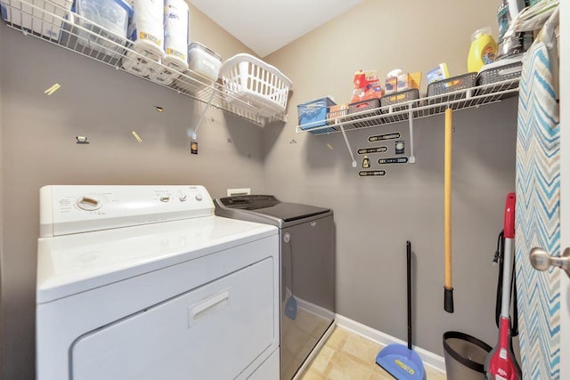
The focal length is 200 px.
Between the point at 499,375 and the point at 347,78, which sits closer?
the point at 499,375

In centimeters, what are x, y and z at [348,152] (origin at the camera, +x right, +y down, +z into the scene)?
(52, -30, 164)

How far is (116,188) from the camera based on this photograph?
105cm

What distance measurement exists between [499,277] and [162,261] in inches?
60.9

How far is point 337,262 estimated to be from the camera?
1713mm

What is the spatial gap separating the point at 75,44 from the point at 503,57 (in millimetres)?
2089

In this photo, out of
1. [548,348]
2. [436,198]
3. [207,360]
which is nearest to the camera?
[548,348]

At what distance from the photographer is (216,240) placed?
0.77m

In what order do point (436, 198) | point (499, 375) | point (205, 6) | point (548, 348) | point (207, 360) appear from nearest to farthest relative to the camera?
point (548, 348), point (207, 360), point (499, 375), point (436, 198), point (205, 6)

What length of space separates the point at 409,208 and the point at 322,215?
594 mm

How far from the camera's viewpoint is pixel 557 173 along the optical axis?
0.48 meters

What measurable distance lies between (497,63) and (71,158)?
6.93ft

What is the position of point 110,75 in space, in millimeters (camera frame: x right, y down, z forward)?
(-1010, -666, 1170)

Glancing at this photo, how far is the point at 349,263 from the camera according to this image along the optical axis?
65.3 inches

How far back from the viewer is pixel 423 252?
135cm

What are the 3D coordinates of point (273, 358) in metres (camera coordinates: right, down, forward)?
(-0.06, 0.88, 1.06)

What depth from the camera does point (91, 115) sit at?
110cm

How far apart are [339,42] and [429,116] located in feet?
3.17

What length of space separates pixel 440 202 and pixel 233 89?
5.30 feet

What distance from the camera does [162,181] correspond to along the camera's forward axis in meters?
1.39

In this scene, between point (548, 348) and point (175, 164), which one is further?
point (175, 164)

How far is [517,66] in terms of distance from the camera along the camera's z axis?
2.88ft

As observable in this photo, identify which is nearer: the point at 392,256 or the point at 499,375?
the point at 499,375
